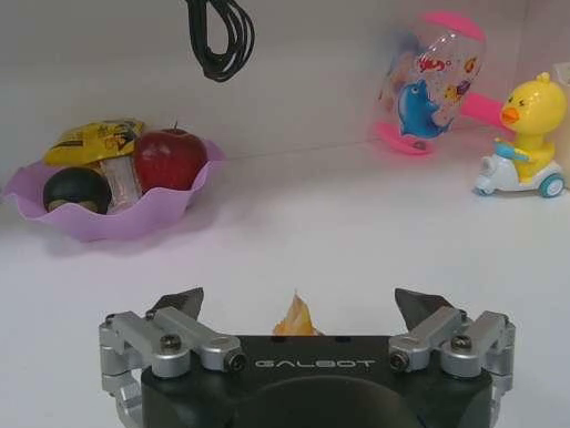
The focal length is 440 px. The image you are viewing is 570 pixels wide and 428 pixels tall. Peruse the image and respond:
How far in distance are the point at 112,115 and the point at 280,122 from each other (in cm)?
21.6

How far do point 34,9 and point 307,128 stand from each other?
1.164ft

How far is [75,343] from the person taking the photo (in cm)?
30.8

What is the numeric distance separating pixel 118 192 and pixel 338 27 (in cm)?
34.2

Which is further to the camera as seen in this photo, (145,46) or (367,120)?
(367,120)

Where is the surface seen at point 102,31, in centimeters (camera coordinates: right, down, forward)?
(-21.2, -21.2, 49.0)

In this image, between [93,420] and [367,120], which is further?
[367,120]

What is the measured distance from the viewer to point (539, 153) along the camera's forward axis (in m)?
0.448

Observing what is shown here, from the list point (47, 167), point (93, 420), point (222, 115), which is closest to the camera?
point (93, 420)

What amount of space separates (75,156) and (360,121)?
37.6cm

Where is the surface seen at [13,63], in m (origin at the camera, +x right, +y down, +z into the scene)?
(-0.312, -0.173, 0.484)

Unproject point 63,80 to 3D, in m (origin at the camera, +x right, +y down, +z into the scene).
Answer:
(-0.264, -0.159, 0.504)

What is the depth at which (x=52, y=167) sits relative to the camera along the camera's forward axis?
0.447m

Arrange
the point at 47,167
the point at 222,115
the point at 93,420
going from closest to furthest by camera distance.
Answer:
the point at 93,420, the point at 47,167, the point at 222,115

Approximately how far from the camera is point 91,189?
42.2 cm

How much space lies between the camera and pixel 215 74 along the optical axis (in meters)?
0.323

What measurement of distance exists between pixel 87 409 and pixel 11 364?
0.076 m

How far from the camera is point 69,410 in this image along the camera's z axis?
259mm

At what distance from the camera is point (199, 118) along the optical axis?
1.845 feet

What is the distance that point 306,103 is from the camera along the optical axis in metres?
0.586

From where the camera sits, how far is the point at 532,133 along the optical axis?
1.428 ft

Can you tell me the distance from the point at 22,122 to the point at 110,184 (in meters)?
0.179
